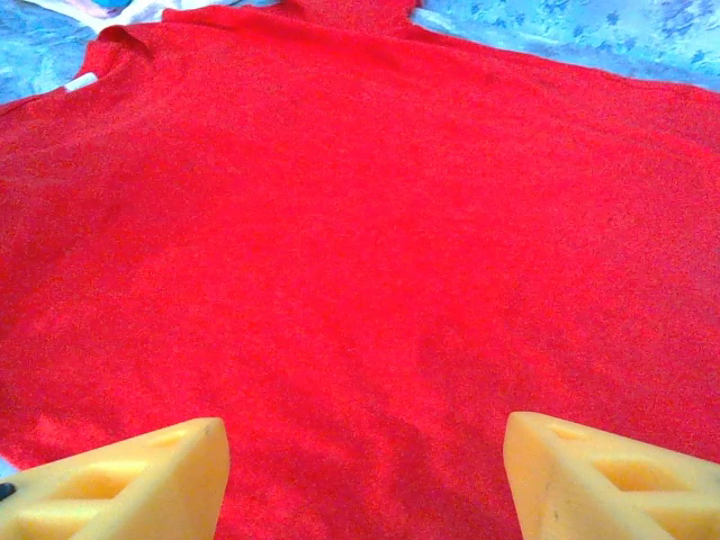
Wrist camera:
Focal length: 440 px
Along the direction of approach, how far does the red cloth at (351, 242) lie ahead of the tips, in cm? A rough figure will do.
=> Approximately 18 centimetres
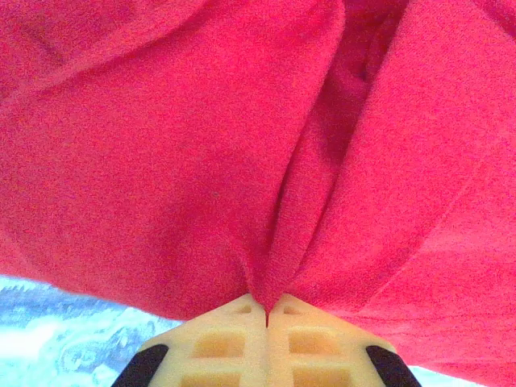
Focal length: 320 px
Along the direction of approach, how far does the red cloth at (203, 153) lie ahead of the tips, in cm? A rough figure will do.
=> Approximately 4 centimetres
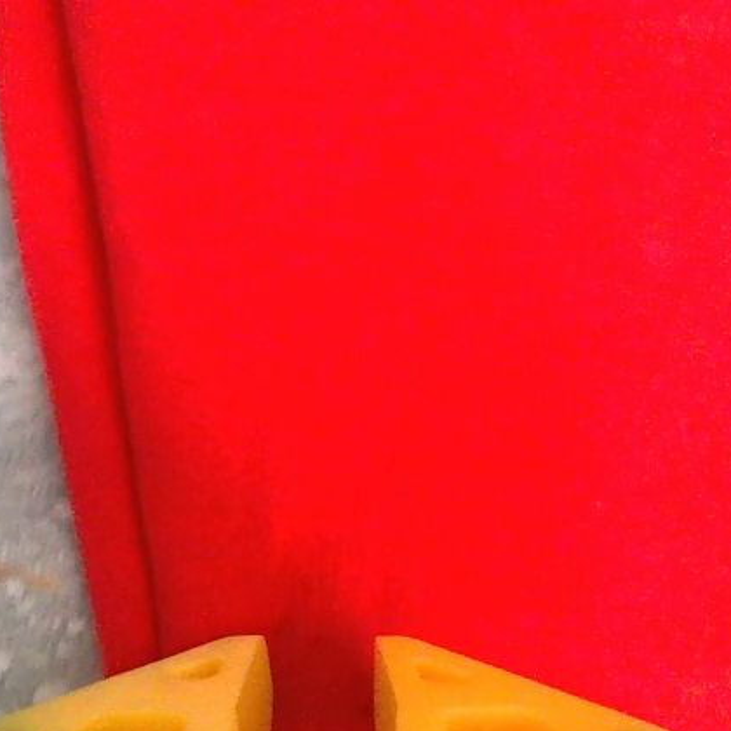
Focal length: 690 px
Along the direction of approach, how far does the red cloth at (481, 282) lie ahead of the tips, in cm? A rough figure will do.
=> Approximately 4 centimetres
